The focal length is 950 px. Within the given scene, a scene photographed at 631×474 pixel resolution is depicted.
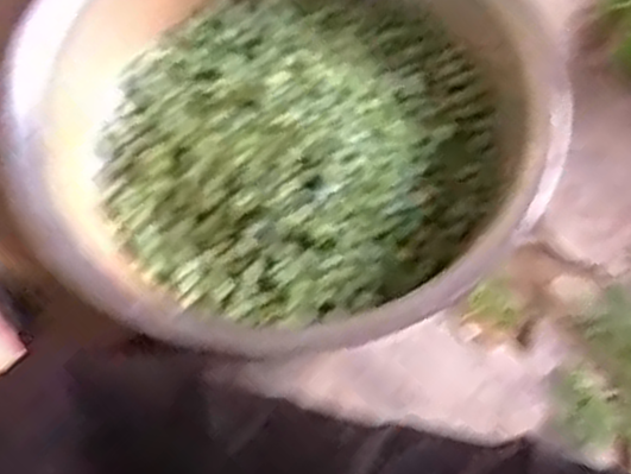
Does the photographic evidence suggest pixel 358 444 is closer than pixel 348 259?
Yes

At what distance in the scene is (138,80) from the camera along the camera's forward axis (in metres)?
0.932

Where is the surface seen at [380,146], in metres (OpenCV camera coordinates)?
(0.058, -0.080, 0.836)

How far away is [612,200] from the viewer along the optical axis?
90.6 centimetres

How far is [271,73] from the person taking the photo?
895 millimetres

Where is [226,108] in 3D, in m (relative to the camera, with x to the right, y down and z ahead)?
(-0.083, -0.120, 0.891)

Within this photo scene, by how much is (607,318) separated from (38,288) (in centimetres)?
49.5

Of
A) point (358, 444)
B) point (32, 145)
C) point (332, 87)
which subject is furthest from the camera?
point (332, 87)

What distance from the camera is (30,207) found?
0.775m

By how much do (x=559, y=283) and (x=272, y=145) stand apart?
29.7 centimetres

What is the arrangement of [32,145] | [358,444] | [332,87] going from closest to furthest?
[358,444] → [32,145] → [332,87]

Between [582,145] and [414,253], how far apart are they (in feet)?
0.745

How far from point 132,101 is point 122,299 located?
0.247m

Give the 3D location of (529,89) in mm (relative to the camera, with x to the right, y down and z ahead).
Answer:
(195, -134, 849)

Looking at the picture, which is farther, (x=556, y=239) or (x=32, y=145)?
(x=556, y=239)

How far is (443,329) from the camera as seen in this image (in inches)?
33.70

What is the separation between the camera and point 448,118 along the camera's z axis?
2.861 feet

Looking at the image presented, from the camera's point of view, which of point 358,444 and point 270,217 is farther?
point 270,217

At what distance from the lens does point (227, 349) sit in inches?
28.79

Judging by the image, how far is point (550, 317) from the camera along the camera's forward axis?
86.8 cm

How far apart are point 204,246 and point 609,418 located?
0.378 meters

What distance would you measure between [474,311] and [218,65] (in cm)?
33.7

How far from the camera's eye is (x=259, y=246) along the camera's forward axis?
830 mm
